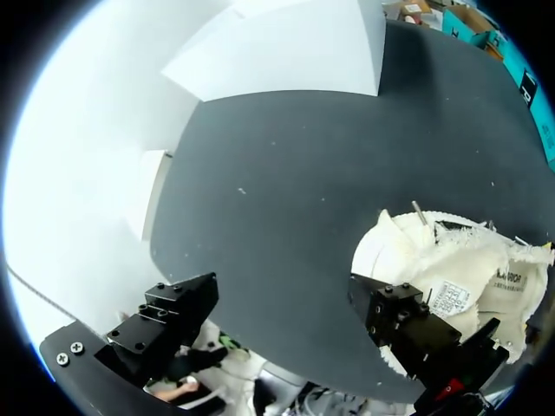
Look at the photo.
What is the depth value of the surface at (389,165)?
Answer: 162 mm
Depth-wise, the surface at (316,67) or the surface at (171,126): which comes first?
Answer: the surface at (316,67)
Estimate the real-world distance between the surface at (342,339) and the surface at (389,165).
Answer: 189 mm
